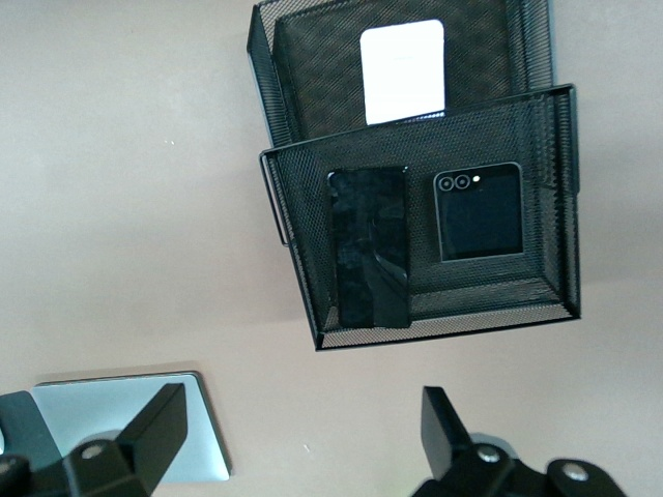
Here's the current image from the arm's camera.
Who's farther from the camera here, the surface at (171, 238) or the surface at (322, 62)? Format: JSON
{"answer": "surface at (171, 238)"}
